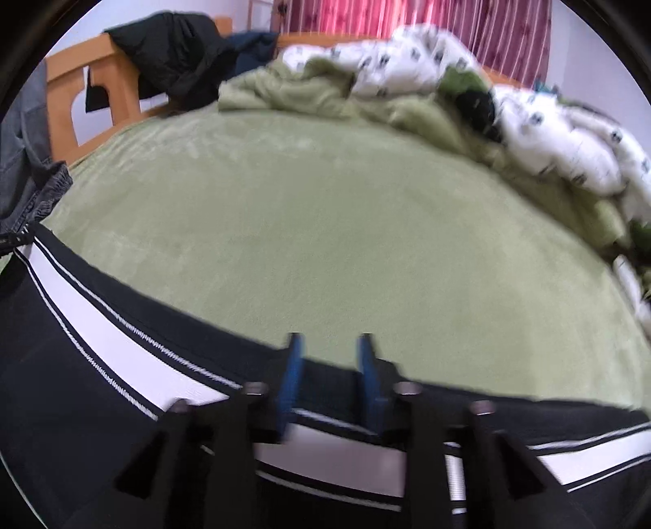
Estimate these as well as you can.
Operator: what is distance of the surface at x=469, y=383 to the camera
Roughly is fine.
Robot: around 0.14 m
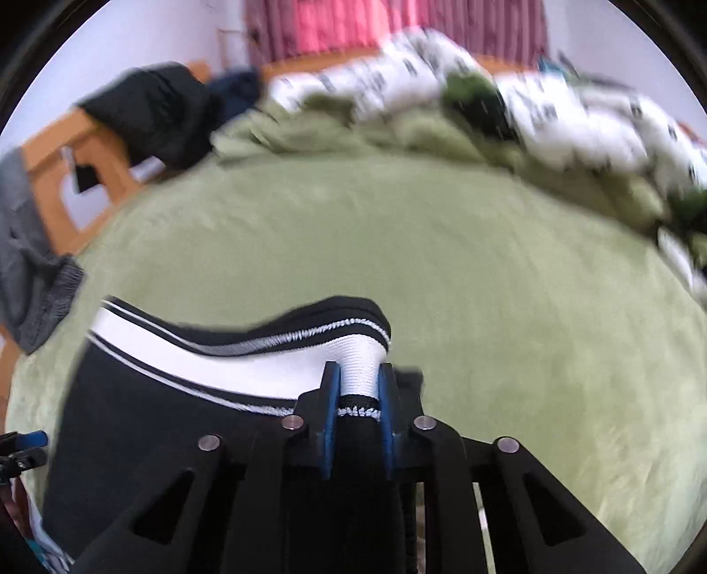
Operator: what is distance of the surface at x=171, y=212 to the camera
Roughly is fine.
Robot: around 0.47 m
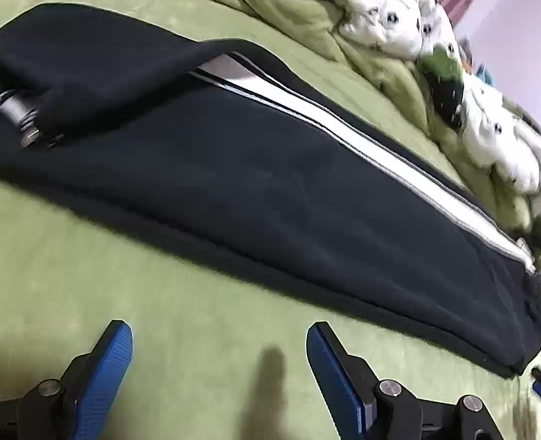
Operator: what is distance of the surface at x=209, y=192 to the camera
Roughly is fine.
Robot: around 0.15 m
